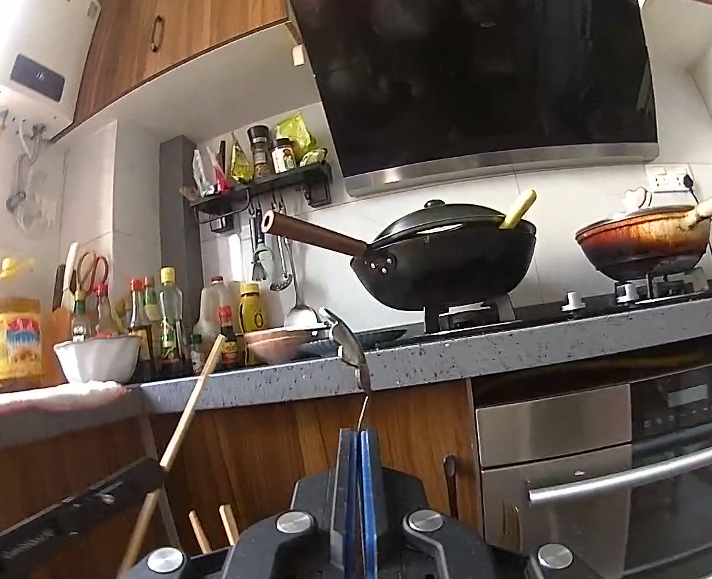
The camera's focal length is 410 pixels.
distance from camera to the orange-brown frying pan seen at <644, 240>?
24 in
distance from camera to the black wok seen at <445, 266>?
25 in
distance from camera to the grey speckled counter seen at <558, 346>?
16 in
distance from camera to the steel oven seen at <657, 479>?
13 in
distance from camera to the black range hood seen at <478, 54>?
33 in
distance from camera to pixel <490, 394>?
18 in
